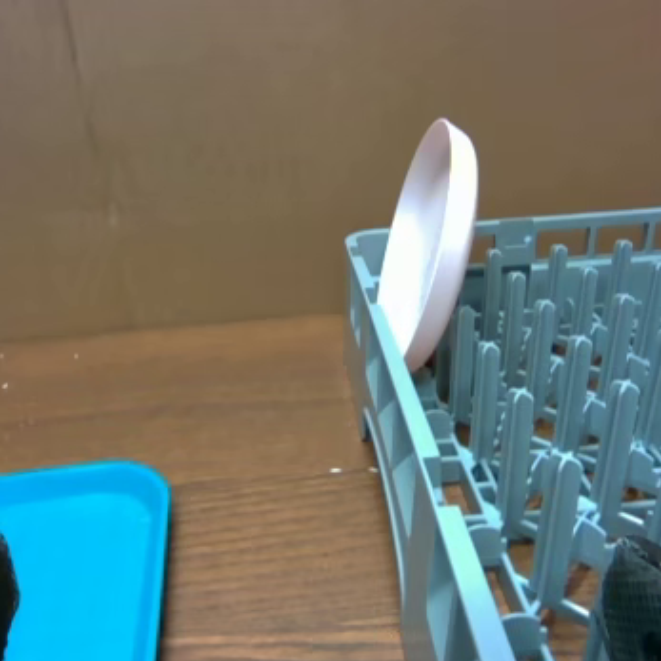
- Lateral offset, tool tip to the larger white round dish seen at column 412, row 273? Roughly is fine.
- Right by 3 inches.
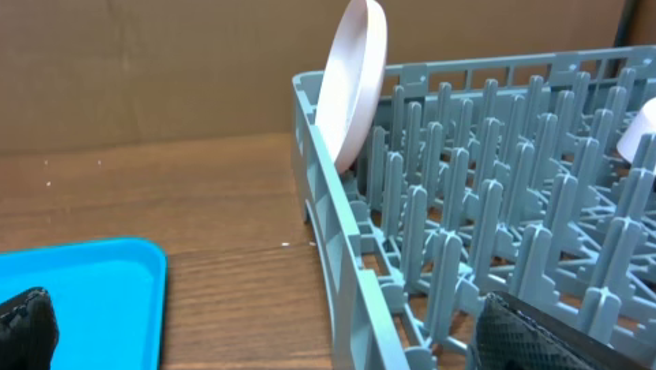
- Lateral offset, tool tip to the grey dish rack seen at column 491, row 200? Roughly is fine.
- Right by 6 inches.
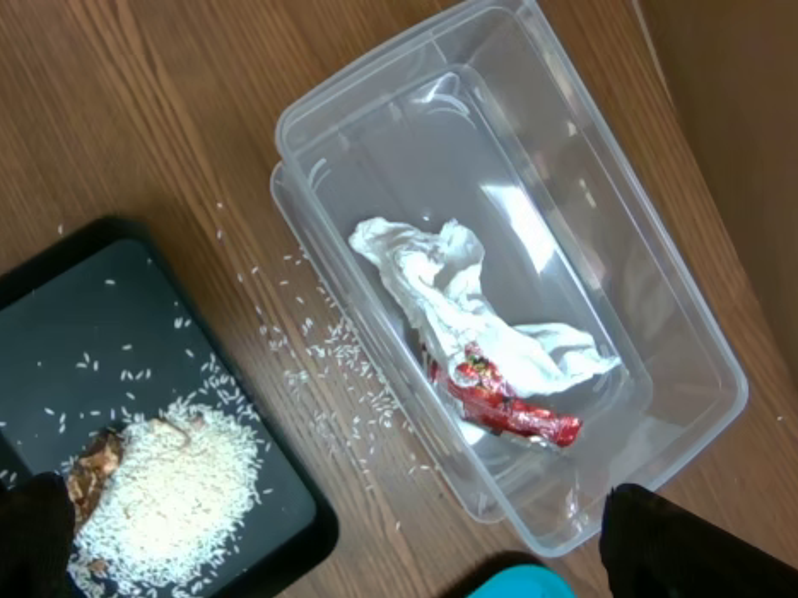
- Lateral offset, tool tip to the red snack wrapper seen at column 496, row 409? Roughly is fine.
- Right by 4 inches.
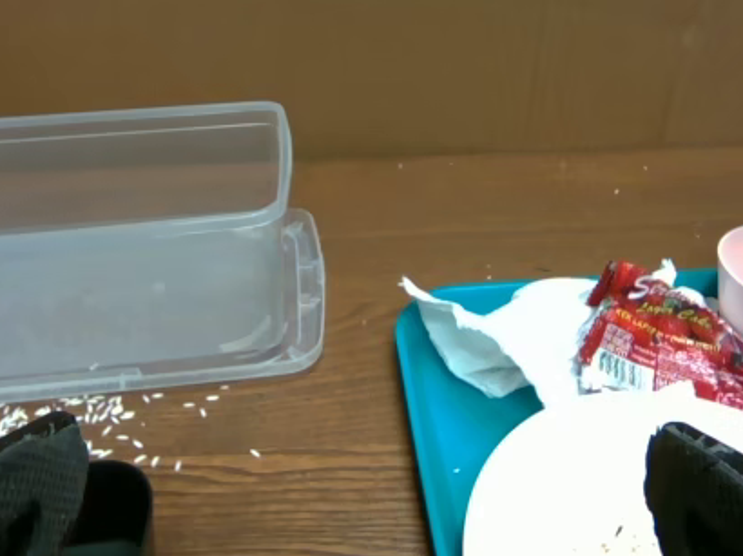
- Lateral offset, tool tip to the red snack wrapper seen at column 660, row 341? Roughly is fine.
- Right by 6 inches.
